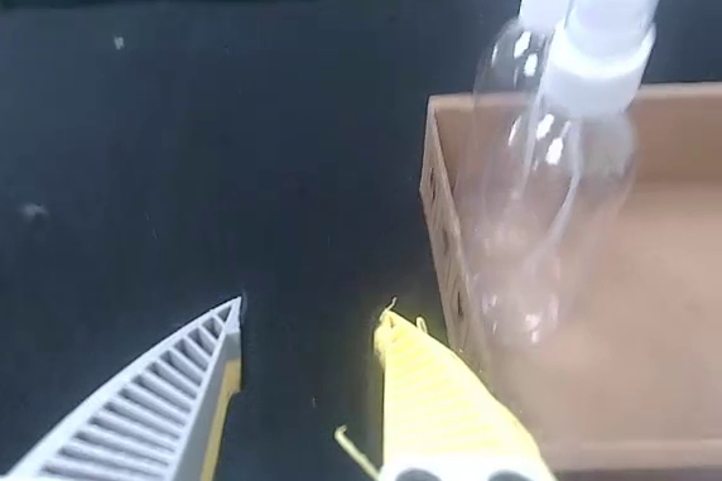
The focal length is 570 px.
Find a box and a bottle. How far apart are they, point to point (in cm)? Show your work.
Box: pixel (616, 394), depth ≈ 21.2 cm
Bottle: pixel (554, 173), depth ≈ 17.6 cm
Gap across the image ≈ 8.8 cm
Depth gap = 21.2 - 17.6 = 3.6 cm
Straight-line distance = sqrt(gap across the image^2 + depth gap^2) = sqrt(8.8^2 + 3.6^2) = 9.5 cm
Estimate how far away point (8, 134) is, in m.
0.337
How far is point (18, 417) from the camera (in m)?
0.222
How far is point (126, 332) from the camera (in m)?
0.244
